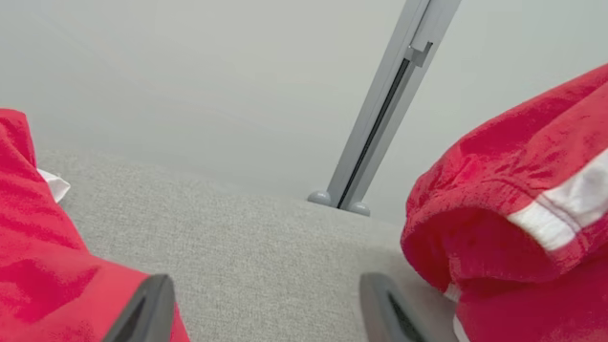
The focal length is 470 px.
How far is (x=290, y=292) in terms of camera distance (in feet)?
0.91

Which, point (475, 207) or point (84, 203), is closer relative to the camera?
point (475, 207)

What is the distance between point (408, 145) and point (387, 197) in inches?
3.62

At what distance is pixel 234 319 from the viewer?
24.0 centimetres

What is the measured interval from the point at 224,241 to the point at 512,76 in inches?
23.24

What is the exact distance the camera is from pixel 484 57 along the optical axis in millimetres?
725

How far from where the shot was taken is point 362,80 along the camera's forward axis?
28.25 inches

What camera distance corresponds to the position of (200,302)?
0.794 feet

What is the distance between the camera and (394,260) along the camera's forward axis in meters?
0.37

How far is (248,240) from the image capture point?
319 millimetres

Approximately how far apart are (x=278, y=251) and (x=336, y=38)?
0.44 m

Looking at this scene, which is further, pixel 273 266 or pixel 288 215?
pixel 288 215

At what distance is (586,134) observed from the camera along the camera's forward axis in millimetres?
213

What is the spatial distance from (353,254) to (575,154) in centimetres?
18.1

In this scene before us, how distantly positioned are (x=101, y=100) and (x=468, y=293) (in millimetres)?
575

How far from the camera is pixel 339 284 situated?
30.6cm

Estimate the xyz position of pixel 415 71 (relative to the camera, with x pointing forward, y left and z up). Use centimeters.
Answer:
(72.2, -16.1, 14.1)

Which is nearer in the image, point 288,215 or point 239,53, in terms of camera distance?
point 288,215

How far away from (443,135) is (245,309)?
0.58 m

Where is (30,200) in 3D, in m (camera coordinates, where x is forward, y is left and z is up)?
(0.251, 0.151, -0.015)

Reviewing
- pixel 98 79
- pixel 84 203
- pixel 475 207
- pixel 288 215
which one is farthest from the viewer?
pixel 98 79

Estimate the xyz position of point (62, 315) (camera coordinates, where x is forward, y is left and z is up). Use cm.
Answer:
(12.5, 6.9, -4.1)

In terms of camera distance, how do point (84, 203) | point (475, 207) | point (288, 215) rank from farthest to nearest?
1. point (288, 215)
2. point (84, 203)
3. point (475, 207)
